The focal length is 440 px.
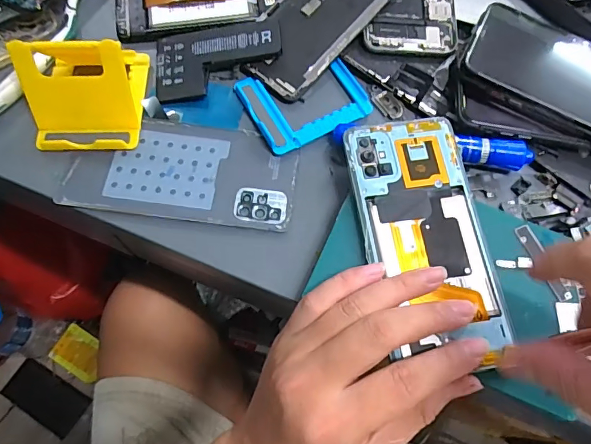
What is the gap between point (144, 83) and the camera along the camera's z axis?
32.3 centimetres

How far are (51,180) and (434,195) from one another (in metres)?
0.25

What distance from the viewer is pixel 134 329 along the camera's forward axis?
0.46 metres

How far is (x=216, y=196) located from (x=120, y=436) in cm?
28.5

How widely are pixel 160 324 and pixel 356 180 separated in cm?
30.1

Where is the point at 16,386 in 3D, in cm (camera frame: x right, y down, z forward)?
(-57.3, 33.7, 90.2)

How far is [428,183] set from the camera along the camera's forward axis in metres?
0.28

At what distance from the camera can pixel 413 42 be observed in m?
0.34

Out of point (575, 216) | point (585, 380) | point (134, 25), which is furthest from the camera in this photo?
point (134, 25)

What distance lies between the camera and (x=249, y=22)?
337 mm

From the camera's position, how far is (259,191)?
29.9cm

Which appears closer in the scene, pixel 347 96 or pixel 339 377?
pixel 339 377

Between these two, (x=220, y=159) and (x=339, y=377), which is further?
(x=220, y=159)

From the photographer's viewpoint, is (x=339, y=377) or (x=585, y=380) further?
(x=339, y=377)

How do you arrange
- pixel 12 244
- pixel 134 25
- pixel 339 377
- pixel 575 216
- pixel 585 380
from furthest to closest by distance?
pixel 12 244 → pixel 134 25 → pixel 575 216 → pixel 339 377 → pixel 585 380

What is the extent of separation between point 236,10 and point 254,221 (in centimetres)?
17.4

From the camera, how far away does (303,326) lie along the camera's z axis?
245 mm

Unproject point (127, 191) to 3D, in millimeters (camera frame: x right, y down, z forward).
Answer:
(-112, -20, 294)

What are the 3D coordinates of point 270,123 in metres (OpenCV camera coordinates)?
(-0.018, -0.070, 0.313)

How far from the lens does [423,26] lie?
1.125 feet

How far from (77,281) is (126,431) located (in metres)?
0.51

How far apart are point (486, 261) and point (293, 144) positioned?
0.483 feet

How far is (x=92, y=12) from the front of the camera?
1.140ft
